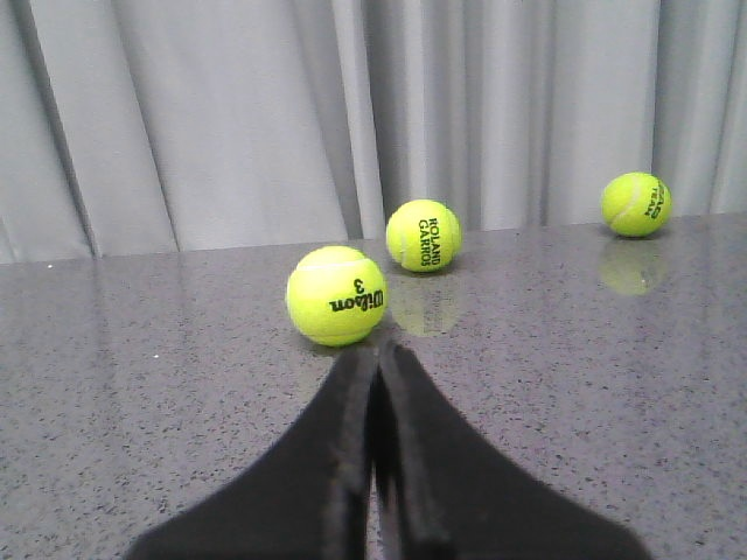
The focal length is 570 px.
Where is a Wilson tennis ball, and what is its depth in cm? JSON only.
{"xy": [335, 291], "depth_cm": 36.1}
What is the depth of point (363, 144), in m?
0.636
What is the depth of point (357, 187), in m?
0.658
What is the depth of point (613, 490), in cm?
24.2
